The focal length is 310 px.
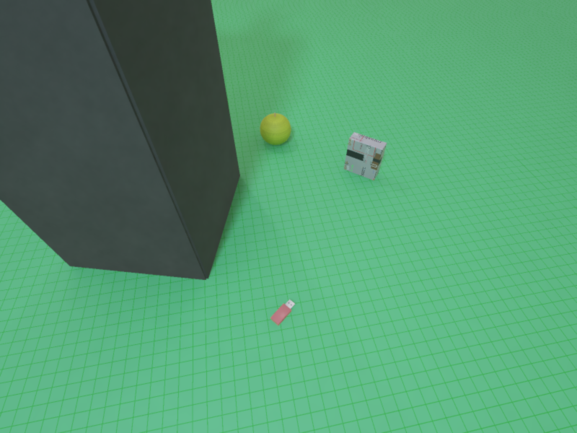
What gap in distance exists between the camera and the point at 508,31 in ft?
4.105

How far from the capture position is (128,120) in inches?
12.04

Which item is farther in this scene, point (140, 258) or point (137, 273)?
point (137, 273)

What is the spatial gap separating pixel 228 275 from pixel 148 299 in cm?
13.9

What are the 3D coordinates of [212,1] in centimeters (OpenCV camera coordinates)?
(-36.4, -102.9, 150.0)

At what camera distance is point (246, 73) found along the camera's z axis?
103.5 cm

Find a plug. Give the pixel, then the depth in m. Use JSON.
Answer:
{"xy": [282, 312], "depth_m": 0.506}

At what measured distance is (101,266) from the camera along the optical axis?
55.8 cm

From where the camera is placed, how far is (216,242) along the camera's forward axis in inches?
22.85

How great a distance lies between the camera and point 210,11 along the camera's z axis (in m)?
0.458

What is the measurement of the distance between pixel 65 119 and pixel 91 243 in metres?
0.249

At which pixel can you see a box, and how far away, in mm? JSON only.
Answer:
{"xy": [364, 155], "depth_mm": 677}

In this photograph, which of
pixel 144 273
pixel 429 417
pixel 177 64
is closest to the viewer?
pixel 177 64

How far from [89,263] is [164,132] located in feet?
1.125

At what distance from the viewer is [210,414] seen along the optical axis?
424 mm

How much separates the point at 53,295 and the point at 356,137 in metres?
0.640

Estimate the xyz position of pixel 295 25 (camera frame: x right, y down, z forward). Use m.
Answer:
(0.028, -0.790, 1.299)

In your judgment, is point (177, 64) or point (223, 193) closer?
point (177, 64)

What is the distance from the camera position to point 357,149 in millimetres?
676
